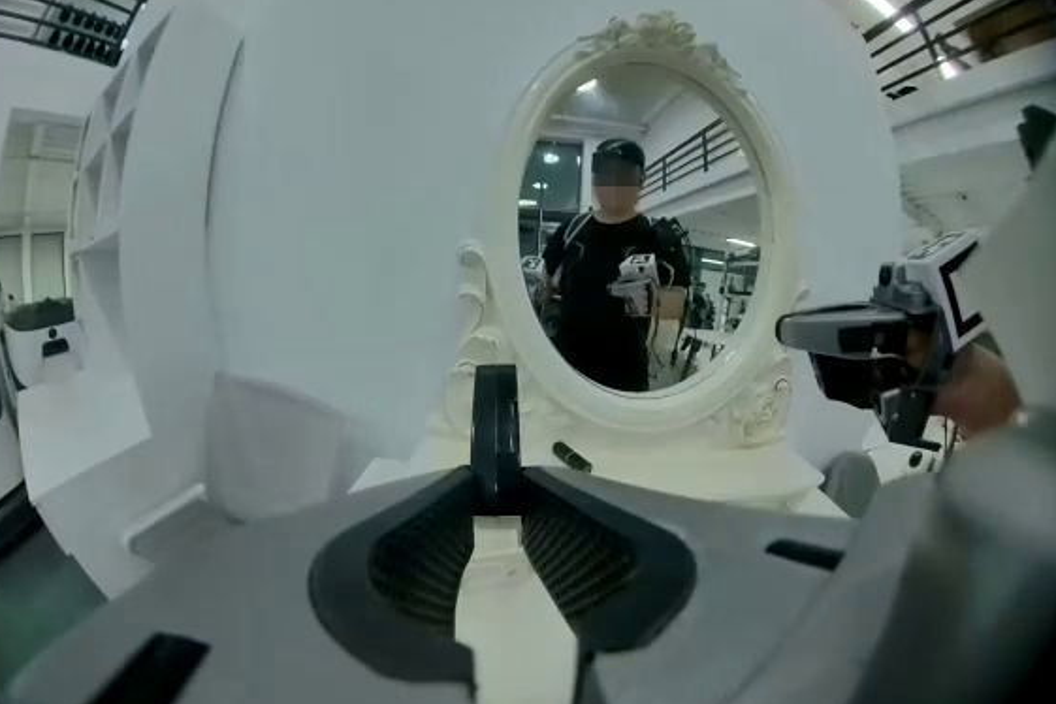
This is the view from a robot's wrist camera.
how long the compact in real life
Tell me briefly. Roughly 2.5 in.
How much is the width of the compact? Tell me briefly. Just about 0.8 in.
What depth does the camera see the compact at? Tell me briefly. It's about 4.6 in away.
